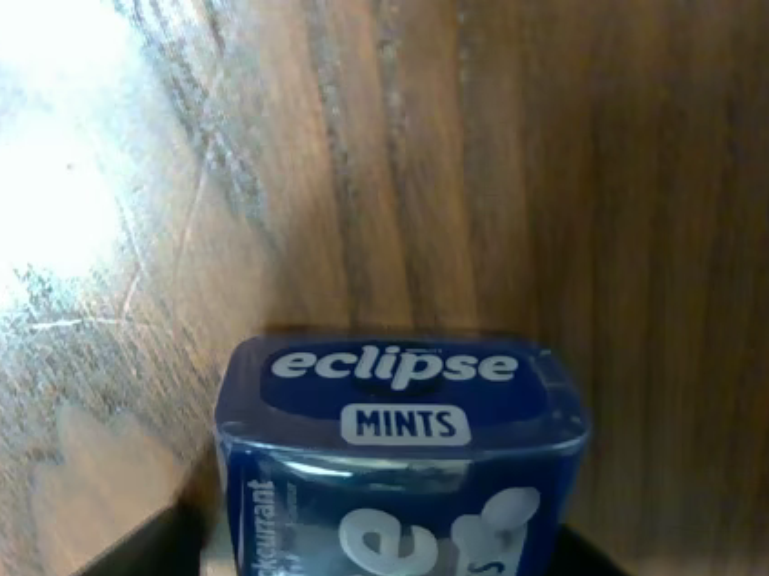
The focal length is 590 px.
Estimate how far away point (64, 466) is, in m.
0.090
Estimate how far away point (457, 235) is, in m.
0.071
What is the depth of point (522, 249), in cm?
7.1
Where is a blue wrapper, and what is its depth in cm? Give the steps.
Pixel: (402, 442)
Edge pixels: (226, 495), (566, 495)
Span in the image = 566 − 226 = 340 px
True span ≈ 3.7 cm
Depth = focal length × true span ÷ span in the image = 590 × 3.7 ÷ 340 = 6.4 cm
